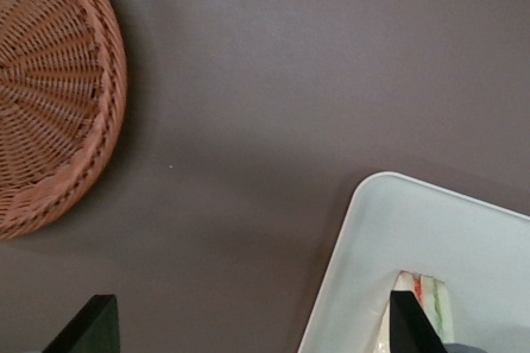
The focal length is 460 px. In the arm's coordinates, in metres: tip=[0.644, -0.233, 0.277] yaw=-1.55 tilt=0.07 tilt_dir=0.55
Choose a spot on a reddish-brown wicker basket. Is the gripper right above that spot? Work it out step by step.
Reddish-brown wicker basket: at (13, 61)
Spot straight below the gripper: (281, 155)
Offset right in the image: about -0.247 m
Offset up in the image: about 0.091 m
Image right, in the arm's axes = (cos(yaw), sin(yaw)) = (cos(-1.55), sin(-1.55)) = (0.021, -1.000)
Image up, in the arm's axes = (-sin(yaw), cos(yaw)) = (1.000, 0.021)
Move = offset right * image right + offset up * image up = -0.247 * (0.021, -1.000) + 0.091 * (1.000, 0.021) = (0.086, 0.249) m
Target = tip + move = (0.644, -0.233) + (0.086, 0.249) = (0.730, 0.016) m
Distance to move = sqrt(0.086^2 + 0.249^2) = 0.263 m
Lined up (within 0.02 m)? 0.263 >= 0.02, so no
